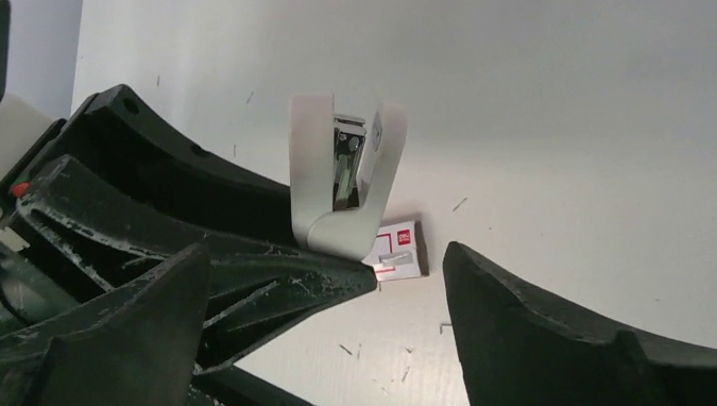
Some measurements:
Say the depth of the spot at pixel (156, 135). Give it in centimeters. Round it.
18 centimeters.
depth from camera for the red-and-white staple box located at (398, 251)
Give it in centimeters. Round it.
32 centimeters, roughly.
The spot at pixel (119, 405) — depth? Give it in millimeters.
Close to 80 millimeters.
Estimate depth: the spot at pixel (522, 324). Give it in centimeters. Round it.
That's 9 centimeters.
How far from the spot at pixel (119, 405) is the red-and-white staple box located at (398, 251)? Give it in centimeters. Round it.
Just about 25 centimeters.
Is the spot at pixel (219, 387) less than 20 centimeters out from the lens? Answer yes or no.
no
